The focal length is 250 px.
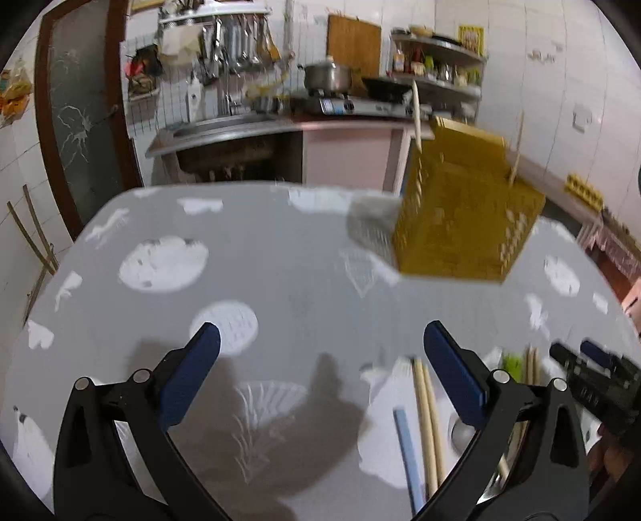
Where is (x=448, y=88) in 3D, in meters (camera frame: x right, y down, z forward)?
(1.005, -1.309, 1.429)

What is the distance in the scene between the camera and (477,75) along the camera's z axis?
1201 millimetres

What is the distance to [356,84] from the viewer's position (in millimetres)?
1343

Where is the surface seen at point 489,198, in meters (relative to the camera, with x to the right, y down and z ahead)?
(0.163, -0.054, 0.194)

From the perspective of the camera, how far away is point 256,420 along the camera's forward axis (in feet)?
0.47

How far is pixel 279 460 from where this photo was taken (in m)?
0.12

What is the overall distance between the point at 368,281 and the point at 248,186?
0.26 meters

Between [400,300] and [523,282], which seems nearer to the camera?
[400,300]

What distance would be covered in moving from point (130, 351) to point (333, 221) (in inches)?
11.16

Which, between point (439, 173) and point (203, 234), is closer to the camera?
point (439, 173)

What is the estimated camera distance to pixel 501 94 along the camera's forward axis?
1.15m

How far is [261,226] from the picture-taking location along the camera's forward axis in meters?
0.31

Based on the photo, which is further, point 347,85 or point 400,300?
point 347,85

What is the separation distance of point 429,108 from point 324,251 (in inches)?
76.53

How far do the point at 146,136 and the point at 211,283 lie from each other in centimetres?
133.9

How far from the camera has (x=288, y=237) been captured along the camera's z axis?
0.30 meters

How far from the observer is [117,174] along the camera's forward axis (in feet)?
3.37
